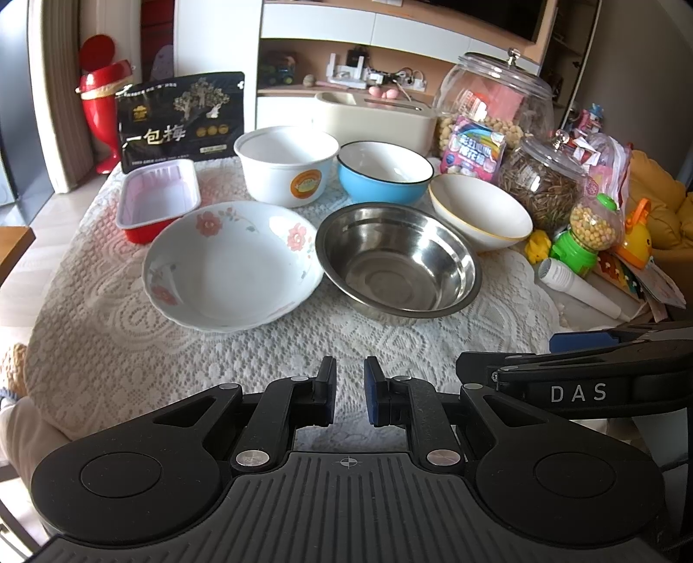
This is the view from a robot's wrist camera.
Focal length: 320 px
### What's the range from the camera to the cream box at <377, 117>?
54.5 centimetres

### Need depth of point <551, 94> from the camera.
49.0 centimetres

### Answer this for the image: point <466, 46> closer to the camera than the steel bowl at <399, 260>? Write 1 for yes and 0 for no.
0

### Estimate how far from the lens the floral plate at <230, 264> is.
34.4 centimetres

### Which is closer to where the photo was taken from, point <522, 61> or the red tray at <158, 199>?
the red tray at <158, 199>

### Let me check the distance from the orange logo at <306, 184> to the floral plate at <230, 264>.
15.0 centimetres

